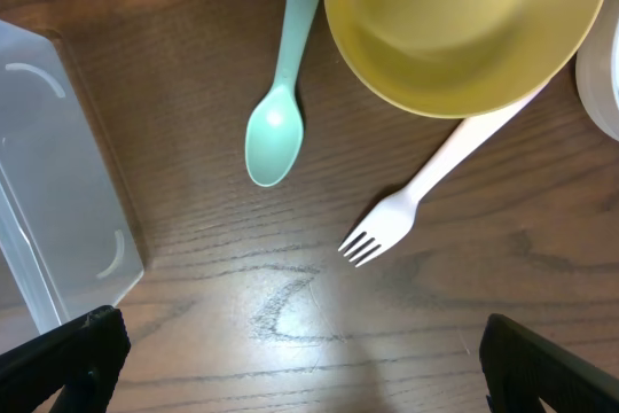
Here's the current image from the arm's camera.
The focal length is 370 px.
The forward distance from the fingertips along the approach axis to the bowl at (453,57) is 15 cm.
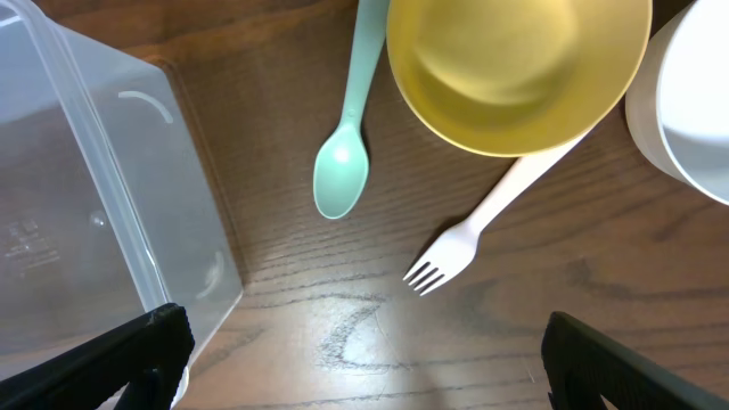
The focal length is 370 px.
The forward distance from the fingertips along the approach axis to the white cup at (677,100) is 15 cm.
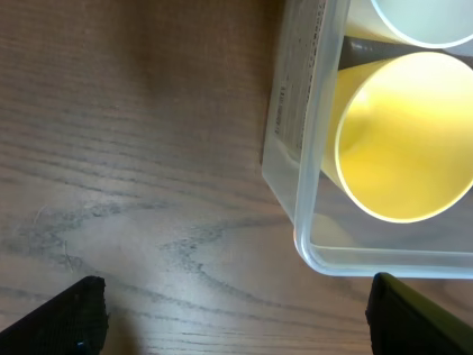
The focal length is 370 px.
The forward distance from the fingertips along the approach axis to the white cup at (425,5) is 9 cm.
